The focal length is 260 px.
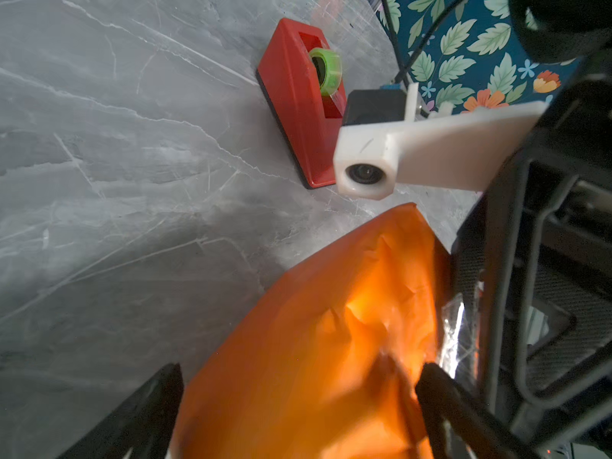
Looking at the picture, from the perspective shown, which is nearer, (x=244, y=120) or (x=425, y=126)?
(x=425, y=126)

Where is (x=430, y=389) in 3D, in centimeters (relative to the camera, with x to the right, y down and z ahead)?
(4.2, 5.0, 8.6)

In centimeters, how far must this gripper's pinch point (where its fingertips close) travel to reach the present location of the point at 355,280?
3.7

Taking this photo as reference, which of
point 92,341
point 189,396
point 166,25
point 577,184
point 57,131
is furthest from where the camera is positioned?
point 166,25

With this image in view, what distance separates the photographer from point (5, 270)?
0.14 m

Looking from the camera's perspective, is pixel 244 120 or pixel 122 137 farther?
pixel 244 120

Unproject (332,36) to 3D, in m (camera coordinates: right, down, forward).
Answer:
(0.047, -0.319, 0.452)

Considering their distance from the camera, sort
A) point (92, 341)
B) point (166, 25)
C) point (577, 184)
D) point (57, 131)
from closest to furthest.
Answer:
point (577, 184) → point (92, 341) → point (57, 131) → point (166, 25)

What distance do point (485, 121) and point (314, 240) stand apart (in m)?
0.18

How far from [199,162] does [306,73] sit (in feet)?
0.42

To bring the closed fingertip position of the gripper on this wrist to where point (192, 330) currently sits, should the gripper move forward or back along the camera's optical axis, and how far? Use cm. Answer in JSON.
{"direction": "forward", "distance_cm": 8.3}

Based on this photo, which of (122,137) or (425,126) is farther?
(122,137)

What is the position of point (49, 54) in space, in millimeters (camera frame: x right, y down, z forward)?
(-192, -123, 192)

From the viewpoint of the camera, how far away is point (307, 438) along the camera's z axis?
0.241 ft

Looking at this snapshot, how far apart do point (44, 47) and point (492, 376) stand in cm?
32.1

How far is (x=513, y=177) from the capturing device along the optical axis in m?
0.08

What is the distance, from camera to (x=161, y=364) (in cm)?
16.3

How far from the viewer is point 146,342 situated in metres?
0.16

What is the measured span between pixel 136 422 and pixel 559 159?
13.4 cm

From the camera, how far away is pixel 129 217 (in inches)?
7.18

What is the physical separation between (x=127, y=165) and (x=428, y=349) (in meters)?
0.22

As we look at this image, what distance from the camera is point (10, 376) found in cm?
12.9

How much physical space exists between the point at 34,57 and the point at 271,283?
9.21 inches

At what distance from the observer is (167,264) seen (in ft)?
0.61

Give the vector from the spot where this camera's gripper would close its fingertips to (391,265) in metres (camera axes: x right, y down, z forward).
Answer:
(0.035, -0.037, 0.011)

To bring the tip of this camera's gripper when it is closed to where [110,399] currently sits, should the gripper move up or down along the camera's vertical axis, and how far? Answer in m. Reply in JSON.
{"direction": "down", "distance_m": 0.040}

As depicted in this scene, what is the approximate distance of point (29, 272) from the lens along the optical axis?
0.14 m
